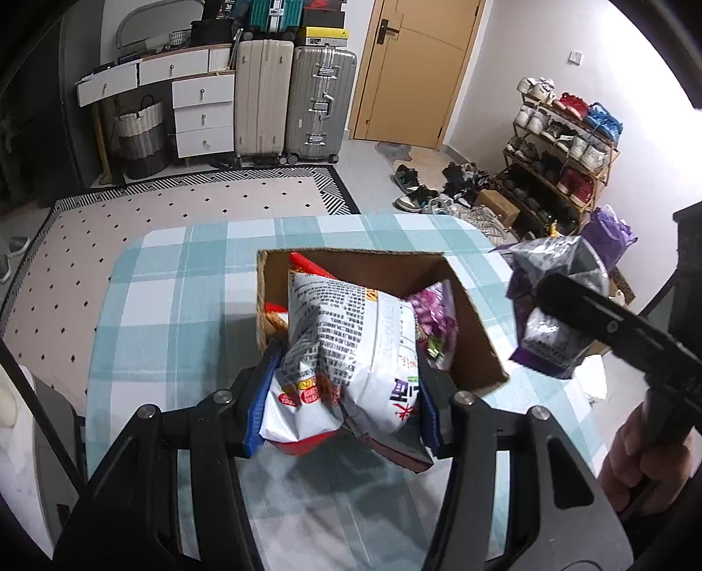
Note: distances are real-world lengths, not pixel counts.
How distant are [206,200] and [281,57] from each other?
970mm

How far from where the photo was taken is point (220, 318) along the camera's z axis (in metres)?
0.346

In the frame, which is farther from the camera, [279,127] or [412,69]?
[412,69]

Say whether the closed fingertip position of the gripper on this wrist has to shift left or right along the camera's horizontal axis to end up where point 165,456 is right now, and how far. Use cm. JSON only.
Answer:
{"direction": "left", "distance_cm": 5.0}

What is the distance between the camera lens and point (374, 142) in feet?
8.040

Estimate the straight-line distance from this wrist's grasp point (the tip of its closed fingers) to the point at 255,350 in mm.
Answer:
234

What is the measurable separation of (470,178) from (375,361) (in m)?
2.275

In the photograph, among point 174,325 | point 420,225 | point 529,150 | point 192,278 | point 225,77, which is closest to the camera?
point 174,325

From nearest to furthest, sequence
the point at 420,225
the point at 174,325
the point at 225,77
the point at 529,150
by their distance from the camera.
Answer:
the point at 174,325 < the point at 420,225 < the point at 225,77 < the point at 529,150

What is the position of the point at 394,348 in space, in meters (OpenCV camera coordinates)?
(0.017, 0.024, 0.088)

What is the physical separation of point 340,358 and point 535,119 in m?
2.034

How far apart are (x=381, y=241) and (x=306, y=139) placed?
148.0 centimetres

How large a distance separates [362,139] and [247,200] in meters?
1.463

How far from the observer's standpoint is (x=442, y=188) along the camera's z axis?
1.985 meters

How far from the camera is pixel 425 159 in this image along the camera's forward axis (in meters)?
2.386

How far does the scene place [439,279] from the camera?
1.115 ft

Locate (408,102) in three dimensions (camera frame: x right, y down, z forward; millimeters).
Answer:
(591, -1598, 2065)

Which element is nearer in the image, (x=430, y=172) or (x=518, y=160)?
(x=518, y=160)

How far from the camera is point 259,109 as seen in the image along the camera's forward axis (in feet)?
4.576

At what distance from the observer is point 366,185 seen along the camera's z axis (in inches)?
70.49

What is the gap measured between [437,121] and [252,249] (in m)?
2.590

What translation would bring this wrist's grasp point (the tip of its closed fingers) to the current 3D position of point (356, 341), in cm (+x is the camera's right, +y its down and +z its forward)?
(0.4, -1.4, -4.5)

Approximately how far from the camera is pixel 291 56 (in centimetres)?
117.0

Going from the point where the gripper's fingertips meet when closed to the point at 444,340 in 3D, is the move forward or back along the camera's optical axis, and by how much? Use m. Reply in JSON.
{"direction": "forward", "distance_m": 0.136}

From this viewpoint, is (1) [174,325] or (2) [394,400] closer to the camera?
(2) [394,400]

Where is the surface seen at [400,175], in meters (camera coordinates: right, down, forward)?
(0.410, -0.742, 1.860)

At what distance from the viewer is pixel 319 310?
3.63 inches
